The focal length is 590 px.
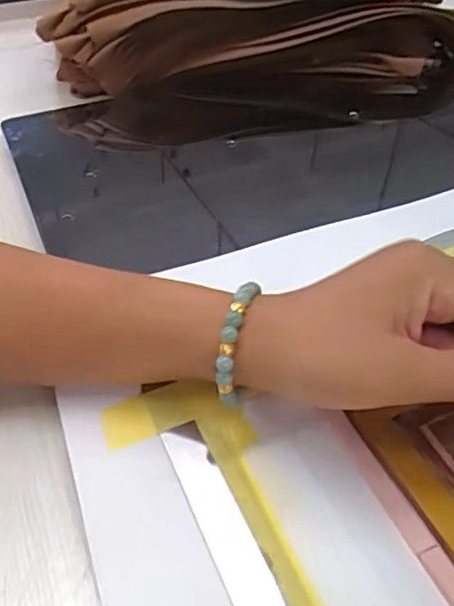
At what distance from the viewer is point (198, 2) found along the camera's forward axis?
1.692 feet

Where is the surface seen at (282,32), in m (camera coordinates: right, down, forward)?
(0.054, -0.260, 0.554)

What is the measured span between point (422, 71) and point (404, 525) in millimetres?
458

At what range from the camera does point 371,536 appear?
0.25 metres

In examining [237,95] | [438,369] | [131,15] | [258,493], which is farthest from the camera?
[237,95]

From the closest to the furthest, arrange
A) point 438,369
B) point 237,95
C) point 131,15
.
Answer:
1. point 438,369
2. point 131,15
3. point 237,95

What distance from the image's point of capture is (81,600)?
0.25m

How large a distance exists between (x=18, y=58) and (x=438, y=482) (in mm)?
619

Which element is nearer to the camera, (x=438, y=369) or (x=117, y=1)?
(x=438, y=369)

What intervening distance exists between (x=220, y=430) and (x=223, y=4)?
41.3 centimetres

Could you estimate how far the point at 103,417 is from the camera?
29.2 centimetres

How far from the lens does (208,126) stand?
1.957 feet

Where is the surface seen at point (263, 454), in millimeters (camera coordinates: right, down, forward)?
(17, 70, 281)

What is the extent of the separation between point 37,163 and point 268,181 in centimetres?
26.0

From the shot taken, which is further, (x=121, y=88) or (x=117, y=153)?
(x=117, y=153)

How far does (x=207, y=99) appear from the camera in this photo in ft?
1.89

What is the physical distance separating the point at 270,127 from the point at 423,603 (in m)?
0.48

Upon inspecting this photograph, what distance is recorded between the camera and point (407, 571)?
0.802ft

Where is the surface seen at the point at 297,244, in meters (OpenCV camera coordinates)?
(0.047, -0.040, 0.400)

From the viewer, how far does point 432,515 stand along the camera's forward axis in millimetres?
259

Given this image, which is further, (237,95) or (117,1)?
(237,95)

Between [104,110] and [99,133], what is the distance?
0.093 ft

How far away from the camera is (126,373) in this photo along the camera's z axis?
28.4 cm
